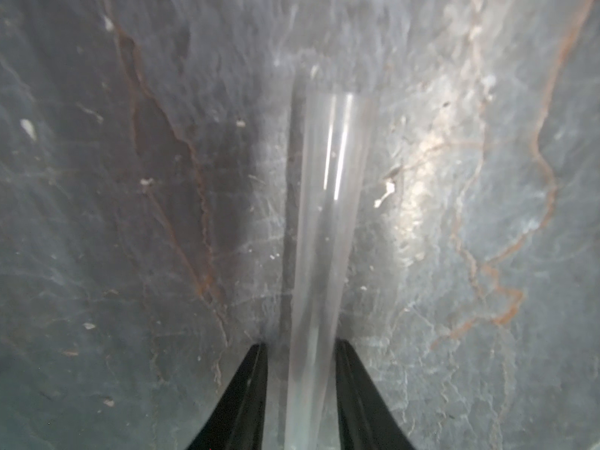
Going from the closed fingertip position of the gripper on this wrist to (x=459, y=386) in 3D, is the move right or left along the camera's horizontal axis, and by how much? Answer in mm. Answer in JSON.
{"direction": "right", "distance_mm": 62}

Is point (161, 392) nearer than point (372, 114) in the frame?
No

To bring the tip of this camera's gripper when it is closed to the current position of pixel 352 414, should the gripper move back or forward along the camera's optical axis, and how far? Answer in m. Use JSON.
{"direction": "back", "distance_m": 0.022}

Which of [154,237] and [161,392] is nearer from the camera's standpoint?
[154,237]

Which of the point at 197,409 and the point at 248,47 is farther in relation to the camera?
the point at 197,409

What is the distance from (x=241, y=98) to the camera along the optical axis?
0.206 feet

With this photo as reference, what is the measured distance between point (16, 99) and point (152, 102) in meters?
0.04

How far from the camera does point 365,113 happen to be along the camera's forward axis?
0.203 ft

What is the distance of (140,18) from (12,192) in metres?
0.07

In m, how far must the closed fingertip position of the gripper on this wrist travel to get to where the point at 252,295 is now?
0.03

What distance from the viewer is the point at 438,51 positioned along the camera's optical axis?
0.06 meters

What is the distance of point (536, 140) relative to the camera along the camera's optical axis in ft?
0.20

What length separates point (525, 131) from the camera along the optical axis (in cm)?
6.1

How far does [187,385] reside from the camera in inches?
4.31

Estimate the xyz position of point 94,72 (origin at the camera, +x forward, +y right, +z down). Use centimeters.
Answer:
(6.3, -5.2, -3.6)

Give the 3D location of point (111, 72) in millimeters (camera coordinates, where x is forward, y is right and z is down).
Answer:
(62, -48, -36)

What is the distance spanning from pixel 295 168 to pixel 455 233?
0.05 metres

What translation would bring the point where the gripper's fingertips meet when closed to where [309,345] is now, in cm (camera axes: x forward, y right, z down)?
(-0.3, 0.4, -0.7)

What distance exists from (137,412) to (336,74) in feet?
0.51

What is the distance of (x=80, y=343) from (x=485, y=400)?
163mm

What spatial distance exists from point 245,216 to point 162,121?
3.2 cm

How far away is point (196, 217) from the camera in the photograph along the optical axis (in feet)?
0.25

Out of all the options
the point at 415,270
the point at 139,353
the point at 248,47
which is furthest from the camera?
the point at 139,353

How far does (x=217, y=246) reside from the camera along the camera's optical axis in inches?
3.17

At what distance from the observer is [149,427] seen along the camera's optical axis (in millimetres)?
124

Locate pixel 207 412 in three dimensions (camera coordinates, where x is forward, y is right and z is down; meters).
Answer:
(0.116, -0.042, 0.080)

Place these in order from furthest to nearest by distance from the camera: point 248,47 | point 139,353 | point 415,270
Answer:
point 139,353 > point 415,270 > point 248,47
